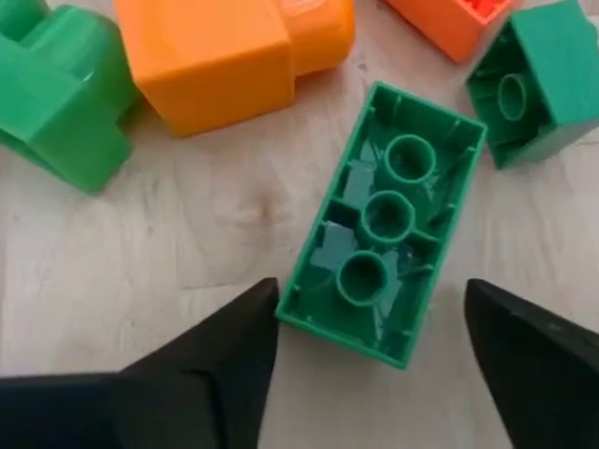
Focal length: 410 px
Operator: How far away along the pointing direction is the green brick at [543, 85] from the gripper fingertips?
Robot: In the pointing direction, the distance still to close between the jaws and the green brick at [543, 85] is 7 mm.
Operator: How much up-down offset separates the green brick at [543, 85] from the TCP's approach line in the tool frame?
Robot: For the arm to point straight at the green brick at [543, 85], its up/down shift in the gripper's own frame is 54 mm up.
Operator: What's the horizontal offset of the green brick at [543, 85] from the tool tip in this view?
Robot: The lateral offset of the green brick at [543, 85] from the gripper fingertips is 39 mm to the right.
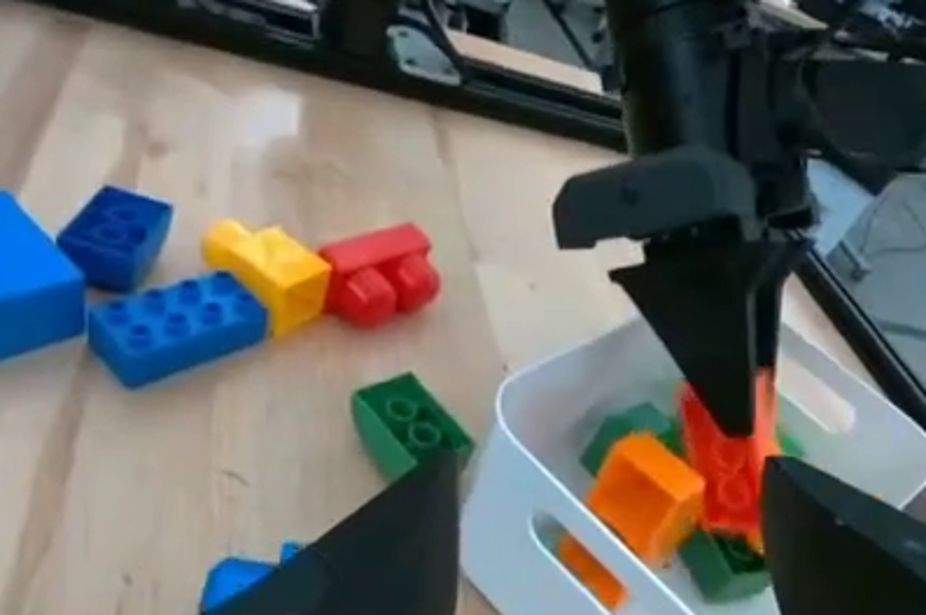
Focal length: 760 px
Operator: How far away along the pointing direction is the green brick at [409, 427] from the gripper fingertips?
Robot: In the pointing direction, the distance still to close between the jaws and the green brick at [409, 427] is 194 mm.
Operator: What's the horizontal offset of the green brick at [409, 427] from the tool tip in this view?
Robot: The lateral offset of the green brick at [409, 427] from the gripper fingertips is 69 mm to the left.
